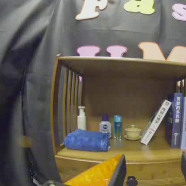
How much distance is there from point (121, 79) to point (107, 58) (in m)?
0.338

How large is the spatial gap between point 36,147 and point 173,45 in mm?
1221

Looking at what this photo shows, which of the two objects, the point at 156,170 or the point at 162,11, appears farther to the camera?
the point at 162,11

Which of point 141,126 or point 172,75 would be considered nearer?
point 172,75

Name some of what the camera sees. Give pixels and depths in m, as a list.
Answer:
- white pump bottle (82, 118): 0.715 m
- slim translucent blue bottle (118, 126): 0.690 m
- closed wooden drawer (150, 176): 0.389 m
- light-brown wooden cabinet (132, 143): 0.612 m
- white book (156, 122): 0.566 m
- rolled blue towel (87, 140): 0.520 m

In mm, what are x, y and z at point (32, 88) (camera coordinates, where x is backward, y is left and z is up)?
(-910, 417, 36)

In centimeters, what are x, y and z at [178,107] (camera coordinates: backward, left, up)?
(-50.1, -33.5, -6.5)

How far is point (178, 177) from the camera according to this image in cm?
36.6

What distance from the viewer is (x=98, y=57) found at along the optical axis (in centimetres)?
48.5

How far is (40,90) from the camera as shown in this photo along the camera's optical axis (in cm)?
90.3

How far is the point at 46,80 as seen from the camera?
906mm

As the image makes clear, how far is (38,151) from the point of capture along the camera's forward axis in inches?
34.43

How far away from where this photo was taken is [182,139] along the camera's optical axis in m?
0.453

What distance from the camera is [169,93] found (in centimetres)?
72.9

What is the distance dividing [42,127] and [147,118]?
2.148 ft

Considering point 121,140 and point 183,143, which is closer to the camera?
point 183,143

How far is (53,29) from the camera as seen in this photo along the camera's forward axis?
0.936m

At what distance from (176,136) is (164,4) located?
115.7 cm
